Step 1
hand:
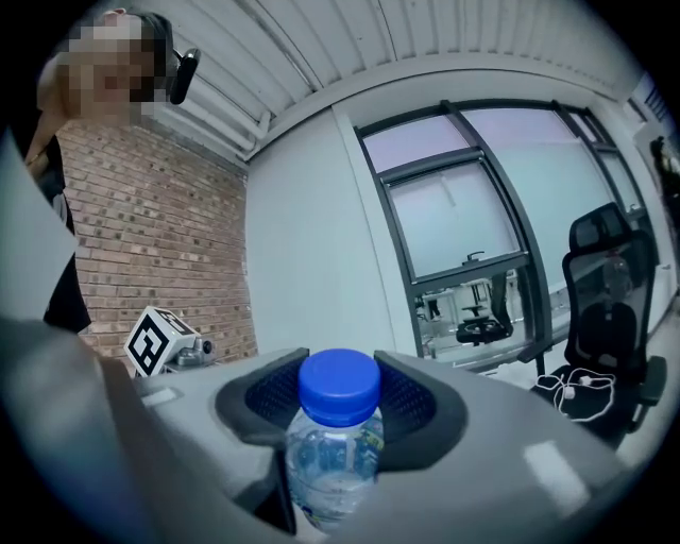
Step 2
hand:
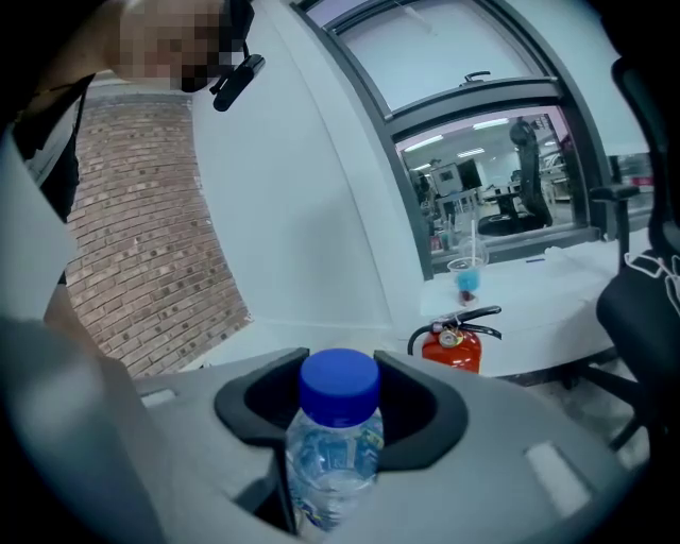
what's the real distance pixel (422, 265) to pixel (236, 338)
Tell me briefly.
Close to 46 inches.
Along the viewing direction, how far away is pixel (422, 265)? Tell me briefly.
Depth: 24 inches.
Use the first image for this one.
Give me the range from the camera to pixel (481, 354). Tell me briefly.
Its depth is about 33 inches.
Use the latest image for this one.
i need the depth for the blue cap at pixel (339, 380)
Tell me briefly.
That's 3 inches.
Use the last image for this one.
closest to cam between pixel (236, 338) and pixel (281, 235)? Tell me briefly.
Pixel (281, 235) is nearer the lens.
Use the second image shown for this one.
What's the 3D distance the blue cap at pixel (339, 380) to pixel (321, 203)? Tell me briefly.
That's roughly 20 inches.
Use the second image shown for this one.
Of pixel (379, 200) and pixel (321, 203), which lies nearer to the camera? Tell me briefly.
Pixel (379, 200) is in front.
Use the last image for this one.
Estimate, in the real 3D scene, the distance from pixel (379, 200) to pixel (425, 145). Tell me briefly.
It comes to 19 inches.
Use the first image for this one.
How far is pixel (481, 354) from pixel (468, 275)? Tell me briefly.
Approximately 23 inches.
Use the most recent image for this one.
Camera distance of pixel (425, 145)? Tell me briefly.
Its depth is about 21 inches.
